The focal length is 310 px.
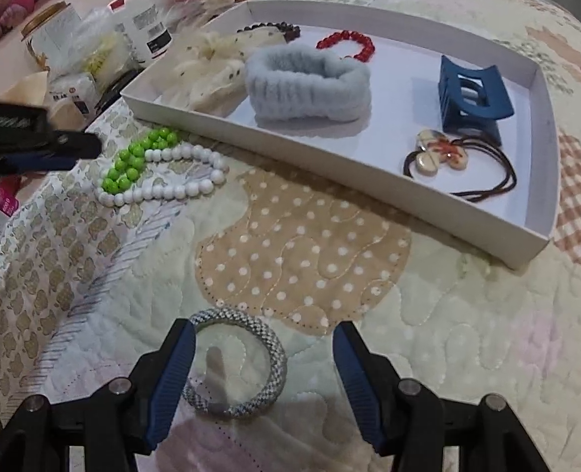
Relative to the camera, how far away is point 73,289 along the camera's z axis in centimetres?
17.5

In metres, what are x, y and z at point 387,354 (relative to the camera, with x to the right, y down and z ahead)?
(0.046, 0.054, 0.131)

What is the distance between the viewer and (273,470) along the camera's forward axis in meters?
0.111

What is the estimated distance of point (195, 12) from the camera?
1.116ft

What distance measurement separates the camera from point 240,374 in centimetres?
13.6

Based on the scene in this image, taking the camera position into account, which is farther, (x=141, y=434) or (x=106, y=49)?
(x=106, y=49)

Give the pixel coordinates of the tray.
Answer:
(540,225)

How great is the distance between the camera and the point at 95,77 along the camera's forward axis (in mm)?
299

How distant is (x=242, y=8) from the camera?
299 mm

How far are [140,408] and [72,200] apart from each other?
0.232 metres

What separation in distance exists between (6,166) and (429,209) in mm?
223

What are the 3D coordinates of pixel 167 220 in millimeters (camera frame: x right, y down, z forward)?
(-80, -11, 189)

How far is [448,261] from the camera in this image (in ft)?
0.482

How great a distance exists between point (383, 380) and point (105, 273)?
18.0cm

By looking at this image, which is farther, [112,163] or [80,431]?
[112,163]

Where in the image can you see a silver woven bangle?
(244, 368)

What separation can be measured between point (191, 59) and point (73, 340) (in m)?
0.248

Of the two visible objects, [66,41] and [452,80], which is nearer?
[452,80]

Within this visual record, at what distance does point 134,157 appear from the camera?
0.705 feet
